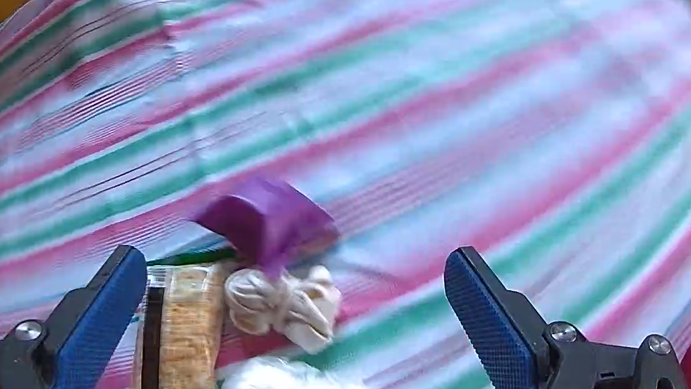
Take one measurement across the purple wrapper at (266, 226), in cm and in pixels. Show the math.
Actual span ~ 4.7 cm
Edges: (240, 259), (297, 190)
Apparent span = sqrt((297 - 240)**2 + (259 - 190)**2) = 89 px
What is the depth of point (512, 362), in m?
0.064
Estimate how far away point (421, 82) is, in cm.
25.6
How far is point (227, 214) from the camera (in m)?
0.190
